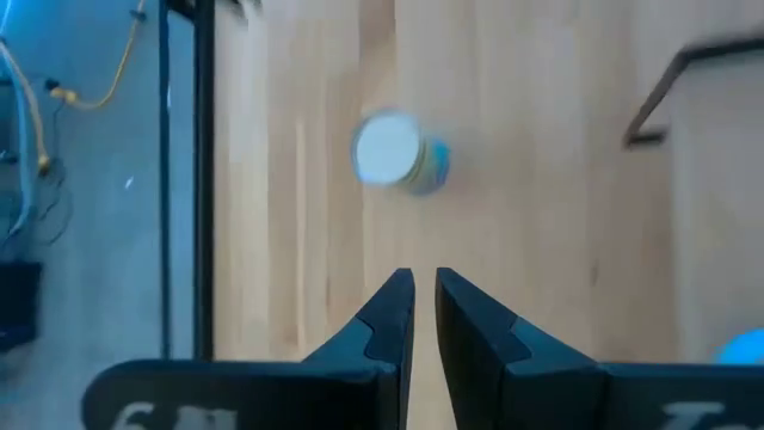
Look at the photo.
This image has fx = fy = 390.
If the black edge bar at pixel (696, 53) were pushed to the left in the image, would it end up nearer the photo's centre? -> Yes.
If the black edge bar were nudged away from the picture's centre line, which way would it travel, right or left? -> Right.
